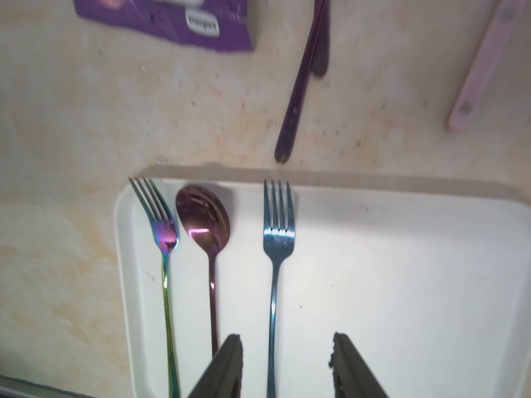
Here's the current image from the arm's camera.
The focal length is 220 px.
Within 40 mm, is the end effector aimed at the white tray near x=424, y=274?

No

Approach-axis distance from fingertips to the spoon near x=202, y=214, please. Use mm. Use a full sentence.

Ignoring sideways offset, the spoon near x=202, y=214 is ahead of the fingertips along the approach axis by 70 mm.

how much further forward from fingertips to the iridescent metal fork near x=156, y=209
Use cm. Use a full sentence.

The remaining forward travel before the fingers are even with the iridescent metal fork near x=156, y=209 is 8.8 cm.

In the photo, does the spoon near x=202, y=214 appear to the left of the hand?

Yes

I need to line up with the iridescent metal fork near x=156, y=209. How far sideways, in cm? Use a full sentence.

The horizontal offset in the image from the tool tip to the iridescent metal fork near x=156, y=209 is 10.4 cm left.

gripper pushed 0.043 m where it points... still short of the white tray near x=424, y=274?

Yes

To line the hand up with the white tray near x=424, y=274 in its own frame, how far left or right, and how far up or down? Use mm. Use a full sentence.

The sideways and vertical offset from the gripper's axis to the white tray near x=424, y=274 is 92 mm right and 22 mm down.

